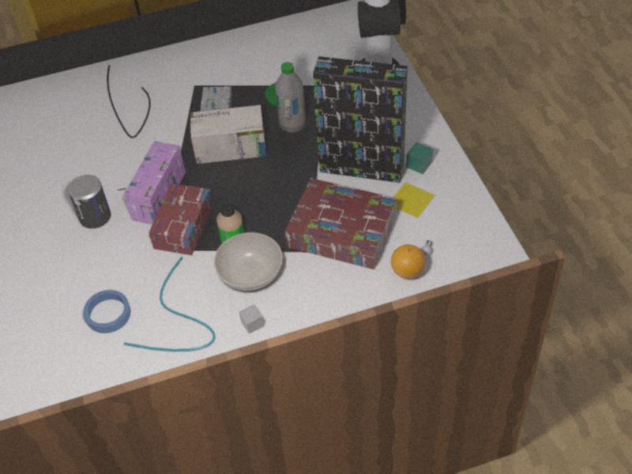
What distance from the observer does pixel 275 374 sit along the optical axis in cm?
183.0

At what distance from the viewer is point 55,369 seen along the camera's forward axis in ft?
6.194

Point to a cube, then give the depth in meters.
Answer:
(251, 318), 1.897 meters

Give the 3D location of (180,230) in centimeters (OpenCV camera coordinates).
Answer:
(-29.4, -1.5, 202.2)

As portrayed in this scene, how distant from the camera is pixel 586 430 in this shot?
256.1cm

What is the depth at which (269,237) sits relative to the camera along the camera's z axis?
6.596 ft

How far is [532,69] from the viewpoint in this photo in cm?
349.5

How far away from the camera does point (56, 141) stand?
2.302 meters

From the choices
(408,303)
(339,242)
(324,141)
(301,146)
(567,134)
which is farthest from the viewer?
(567,134)

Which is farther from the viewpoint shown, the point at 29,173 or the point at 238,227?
the point at 29,173

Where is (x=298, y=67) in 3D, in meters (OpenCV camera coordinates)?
(-0.046, -0.443, 2.431)

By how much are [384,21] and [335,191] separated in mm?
445

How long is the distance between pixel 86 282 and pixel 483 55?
2.066m

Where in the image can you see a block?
(419, 158)

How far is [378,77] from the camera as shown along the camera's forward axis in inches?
76.18

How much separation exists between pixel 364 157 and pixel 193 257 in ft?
1.469

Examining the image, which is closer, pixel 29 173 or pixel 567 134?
pixel 29 173

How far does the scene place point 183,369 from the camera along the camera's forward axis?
68.17 inches

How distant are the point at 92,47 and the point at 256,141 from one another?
58.0 cm
